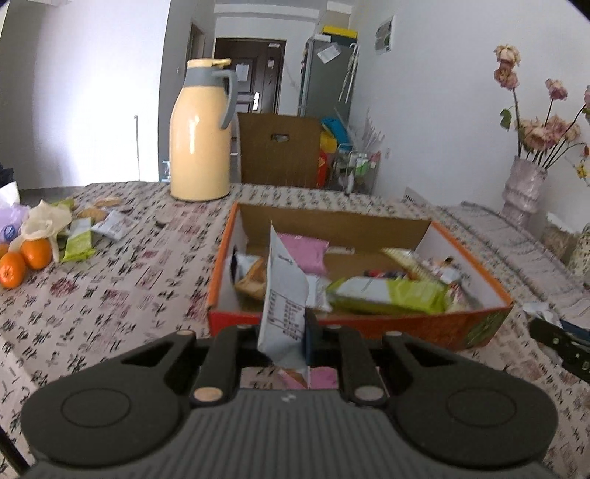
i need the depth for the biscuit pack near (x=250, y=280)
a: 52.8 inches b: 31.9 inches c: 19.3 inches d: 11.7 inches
d: 11.7 inches
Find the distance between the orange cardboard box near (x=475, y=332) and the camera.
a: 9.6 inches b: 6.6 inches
a: 9.6 inches
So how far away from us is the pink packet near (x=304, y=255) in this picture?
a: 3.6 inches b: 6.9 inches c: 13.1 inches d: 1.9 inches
c: 13.1 inches
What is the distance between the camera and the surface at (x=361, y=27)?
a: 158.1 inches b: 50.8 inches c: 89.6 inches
c: 89.6 inches
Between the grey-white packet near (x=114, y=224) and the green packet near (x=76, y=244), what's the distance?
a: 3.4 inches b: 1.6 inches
a: 3.4 inches
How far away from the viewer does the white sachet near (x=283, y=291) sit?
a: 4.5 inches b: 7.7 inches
a: 4.5 inches
